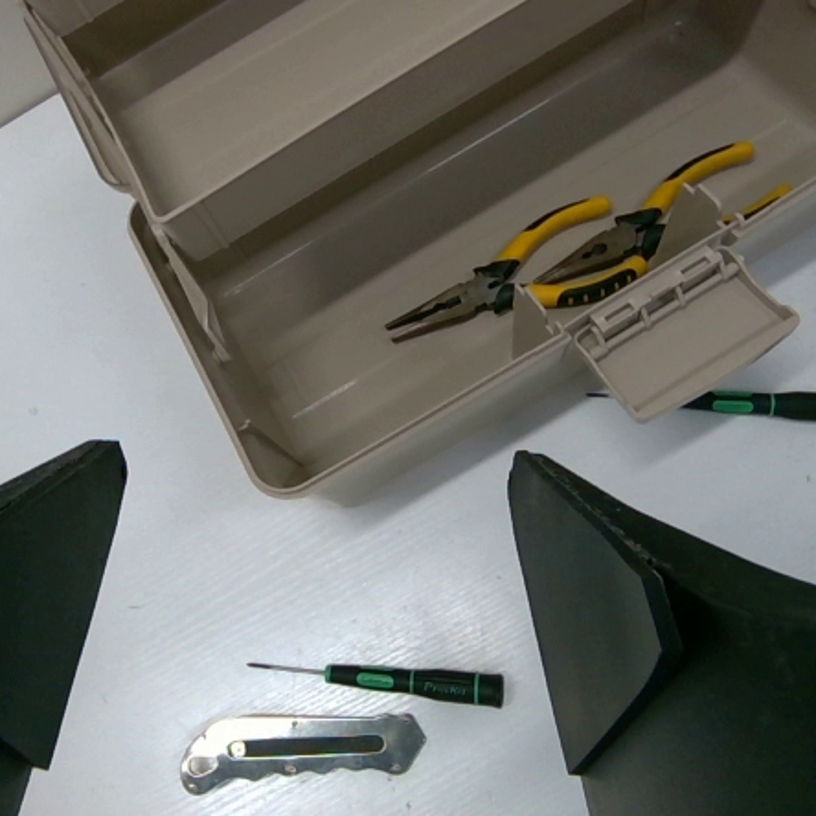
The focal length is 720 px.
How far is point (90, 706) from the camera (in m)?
0.434
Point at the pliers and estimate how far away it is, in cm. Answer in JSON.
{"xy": [611, 260], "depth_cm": 45.2}
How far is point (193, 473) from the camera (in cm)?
47.5
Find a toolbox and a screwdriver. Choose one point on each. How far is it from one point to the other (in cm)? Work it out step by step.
Toolbox: pixel (337, 116), depth ≈ 35.0 cm
Screwdriver: pixel (447, 686), depth ≈ 38.2 cm
Offset in the image plane ≈ 29.6 cm
Depth offset = 38.2 - 35.0 = 3.2 cm
Straight-line distance = √(offset in the image plane² + depth offset²) = √(29.6² + 3.2²) = 29.8 cm
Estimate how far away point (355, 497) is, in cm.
43.1
